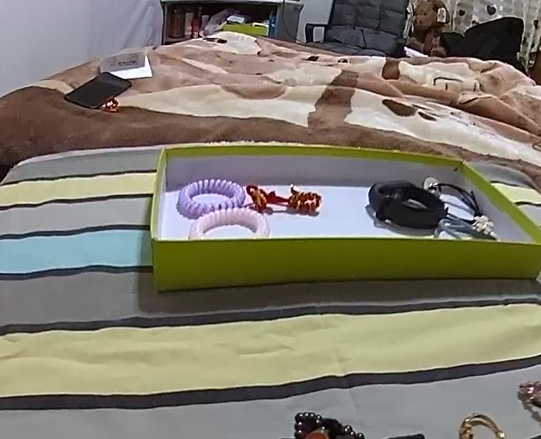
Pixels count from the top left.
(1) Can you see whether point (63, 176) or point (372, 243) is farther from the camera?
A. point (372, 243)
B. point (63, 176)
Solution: B
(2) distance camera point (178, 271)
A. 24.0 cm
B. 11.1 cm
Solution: A
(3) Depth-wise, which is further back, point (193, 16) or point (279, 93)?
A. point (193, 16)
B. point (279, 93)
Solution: A
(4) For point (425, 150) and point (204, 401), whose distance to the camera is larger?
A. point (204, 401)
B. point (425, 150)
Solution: B
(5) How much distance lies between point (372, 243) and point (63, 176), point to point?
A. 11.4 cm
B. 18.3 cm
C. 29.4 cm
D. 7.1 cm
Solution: C
